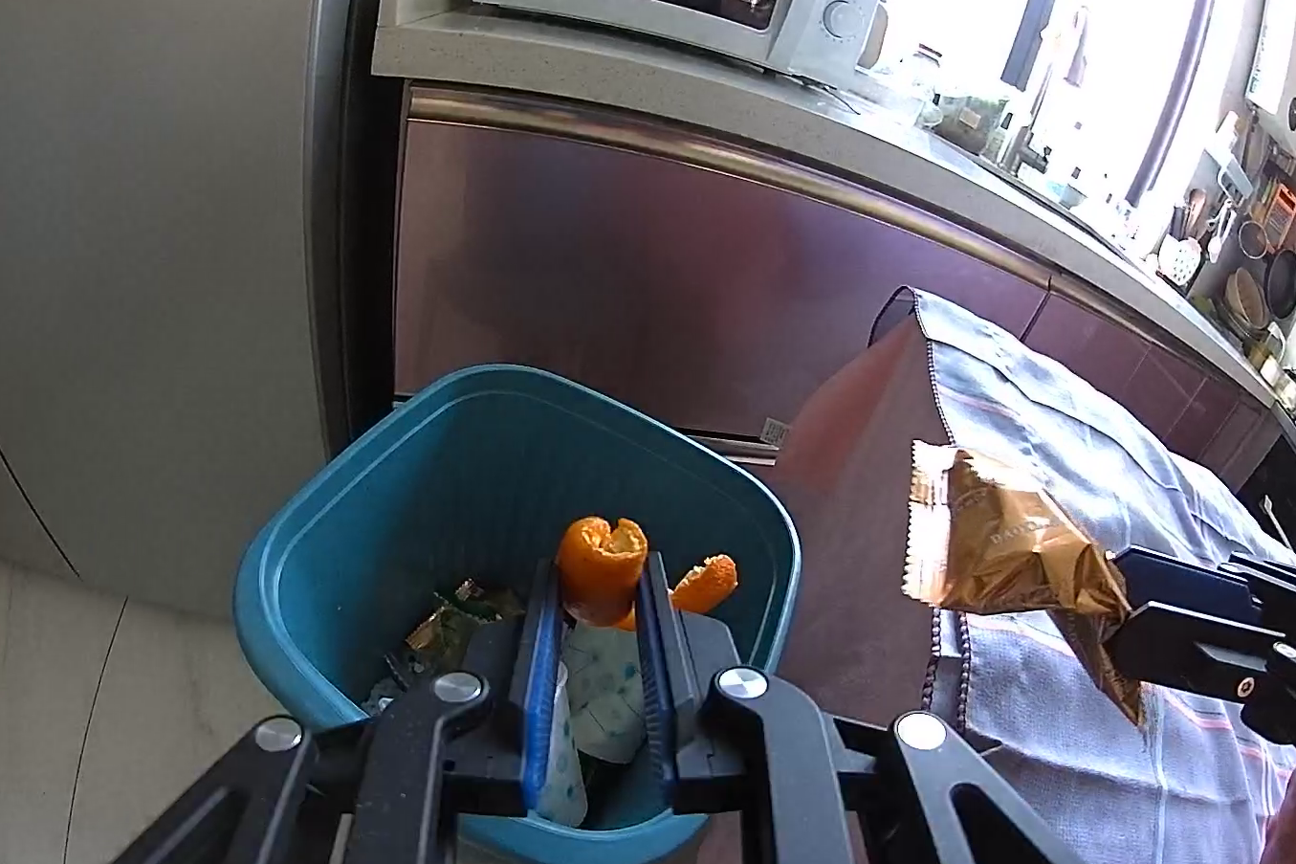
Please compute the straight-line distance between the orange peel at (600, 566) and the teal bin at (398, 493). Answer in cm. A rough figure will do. 19 cm
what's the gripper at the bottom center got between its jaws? It has a piece of orange peel between its jaws.
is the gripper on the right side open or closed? Closed on a gold wrapper
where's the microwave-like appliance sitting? It's on the countertop, above the shiny purplish cabinet front.
